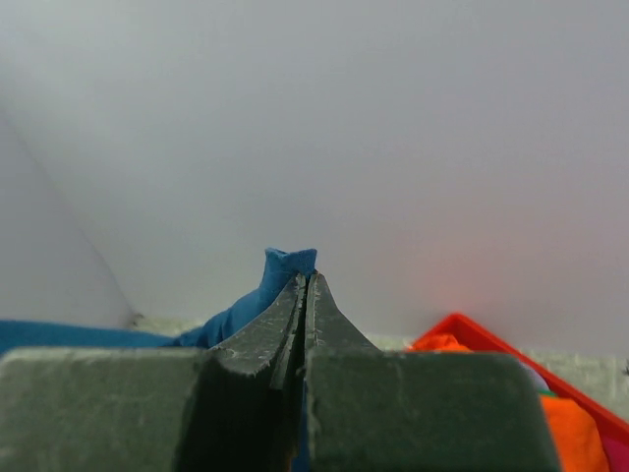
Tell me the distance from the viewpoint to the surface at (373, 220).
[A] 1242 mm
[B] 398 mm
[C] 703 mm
C
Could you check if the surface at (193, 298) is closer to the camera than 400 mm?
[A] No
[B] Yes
A
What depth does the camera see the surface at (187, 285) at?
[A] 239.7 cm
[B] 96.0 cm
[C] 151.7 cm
B
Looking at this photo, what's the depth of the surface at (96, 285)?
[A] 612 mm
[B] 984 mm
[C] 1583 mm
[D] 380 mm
B
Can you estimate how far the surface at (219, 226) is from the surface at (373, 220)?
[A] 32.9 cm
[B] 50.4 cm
A
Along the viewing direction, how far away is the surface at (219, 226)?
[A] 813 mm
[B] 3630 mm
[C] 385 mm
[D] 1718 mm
A
